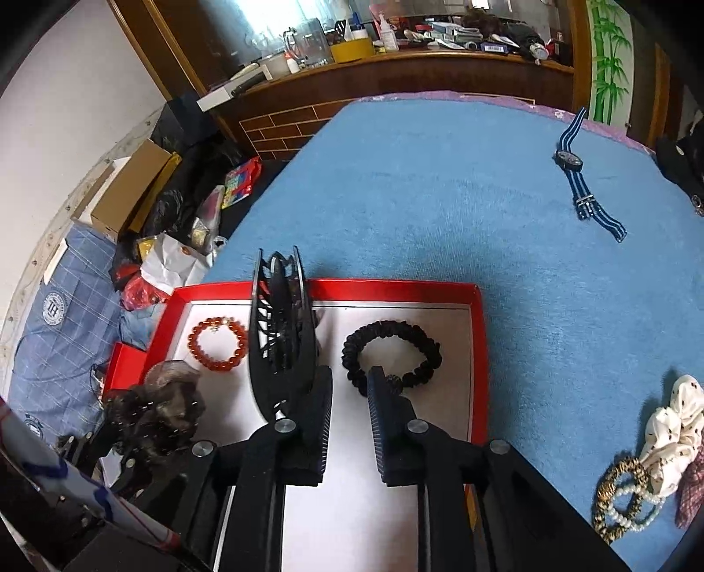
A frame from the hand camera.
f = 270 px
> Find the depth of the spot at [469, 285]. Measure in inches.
The camera is 6.0 inches from the spot at [469, 285].
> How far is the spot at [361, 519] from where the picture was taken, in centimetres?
It's about 12.1 centimetres away.
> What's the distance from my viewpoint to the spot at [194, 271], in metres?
Close to 0.697 metres.
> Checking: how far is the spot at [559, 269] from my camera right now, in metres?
I'd estimate 0.167 metres.
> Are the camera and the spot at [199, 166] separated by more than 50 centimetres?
yes
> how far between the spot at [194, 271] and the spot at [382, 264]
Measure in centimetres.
approx 67.9 centimetres
